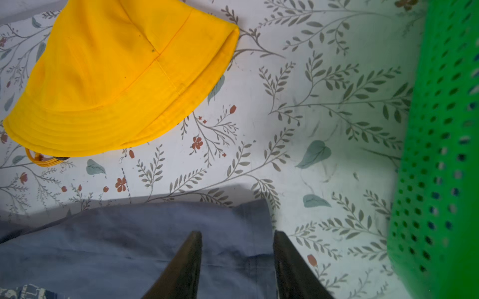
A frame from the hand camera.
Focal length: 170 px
Please report the distance between the lens and the grey-blue cloth near (102,254). A rough figure will do.
0.19 m.

How far must I translate sideways so my jaws align with the grey-blue cloth near (102,254)? A rough figure will do.
0.15 m to the left.

Along the gripper's pointing direction, would the yellow bucket hat near (133,60) lie beyond a 0.1 m advance? Reply YES or NO.
YES.

The yellow bucket hat near (133,60) — how much sideways and how much up or down to line up? A rough figure will do.
0.11 m to the left / 0.08 m up.

